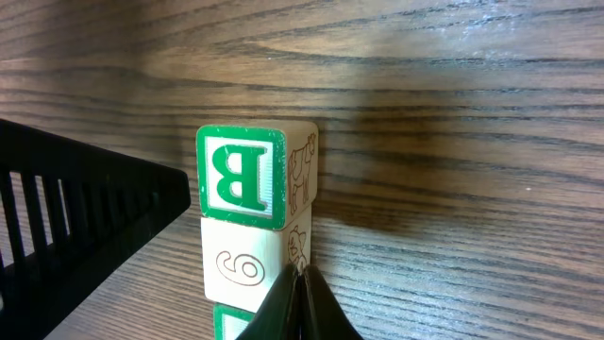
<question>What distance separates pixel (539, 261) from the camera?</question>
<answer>around 9.5 centimetres</answer>
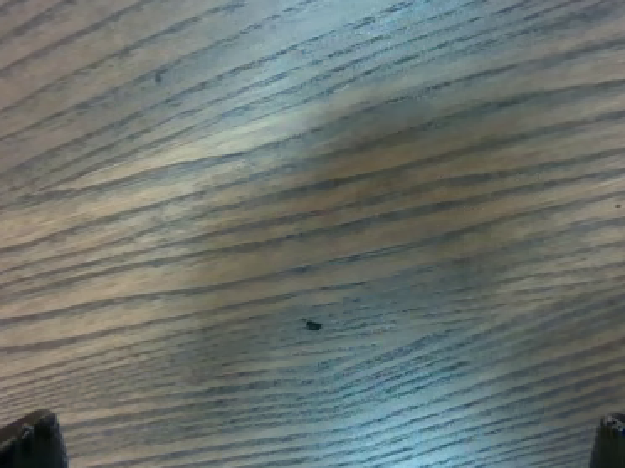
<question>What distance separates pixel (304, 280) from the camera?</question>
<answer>around 15.7 centimetres</answer>
